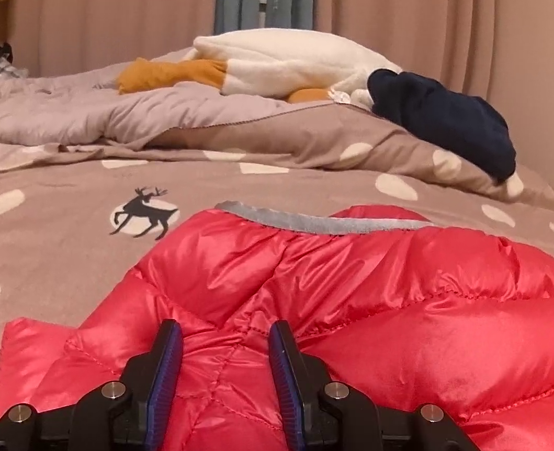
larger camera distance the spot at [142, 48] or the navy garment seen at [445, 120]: the spot at [142, 48]
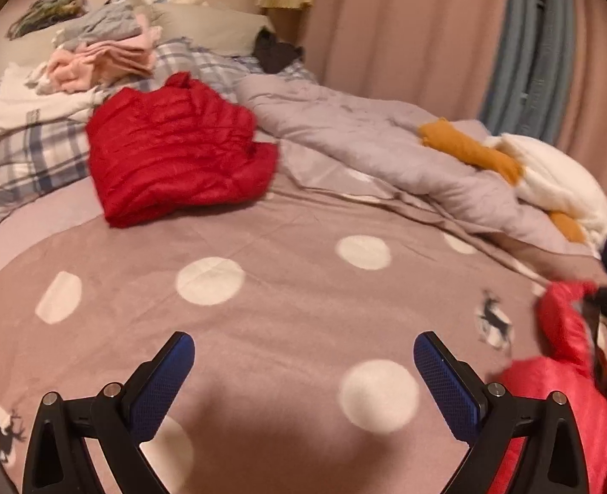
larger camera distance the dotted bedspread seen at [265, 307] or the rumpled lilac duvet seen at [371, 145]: the rumpled lilac duvet
